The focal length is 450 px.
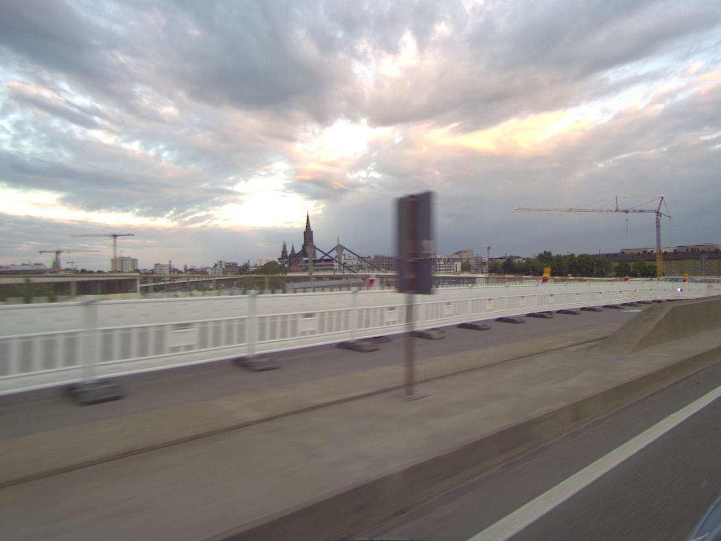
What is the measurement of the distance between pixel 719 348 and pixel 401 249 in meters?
5.97

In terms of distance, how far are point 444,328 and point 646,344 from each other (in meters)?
4.90

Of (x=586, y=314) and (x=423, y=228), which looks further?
(x=586, y=314)

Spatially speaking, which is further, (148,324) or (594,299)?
(594,299)

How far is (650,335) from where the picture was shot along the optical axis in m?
6.71

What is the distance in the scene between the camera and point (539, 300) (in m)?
14.8

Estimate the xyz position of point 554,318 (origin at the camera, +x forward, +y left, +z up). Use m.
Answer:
(13.61, -6.02, -1.44)

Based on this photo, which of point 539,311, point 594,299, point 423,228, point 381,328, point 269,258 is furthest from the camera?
point 269,258

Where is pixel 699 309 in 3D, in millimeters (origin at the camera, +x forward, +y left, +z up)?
(8464, -6639, -737)

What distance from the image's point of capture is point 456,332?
34.4ft

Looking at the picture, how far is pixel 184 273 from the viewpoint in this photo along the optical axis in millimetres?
14842

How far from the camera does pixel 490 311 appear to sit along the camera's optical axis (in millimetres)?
12452

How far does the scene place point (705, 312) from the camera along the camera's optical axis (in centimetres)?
852

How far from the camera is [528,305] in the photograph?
14.2 meters

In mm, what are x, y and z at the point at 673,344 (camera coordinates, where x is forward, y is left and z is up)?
(6905, -4991, -1135)

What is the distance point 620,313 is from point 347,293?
12.3 m

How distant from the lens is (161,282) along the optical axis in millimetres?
14373

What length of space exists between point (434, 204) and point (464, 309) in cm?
766

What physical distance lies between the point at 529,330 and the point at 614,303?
10401mm

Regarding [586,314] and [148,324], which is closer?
[148,324]

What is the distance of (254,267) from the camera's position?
210 feet

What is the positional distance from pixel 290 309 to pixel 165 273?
8.68m

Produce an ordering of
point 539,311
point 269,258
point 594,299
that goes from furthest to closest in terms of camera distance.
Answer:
point 269,258 > point 594,299 > point 539,311
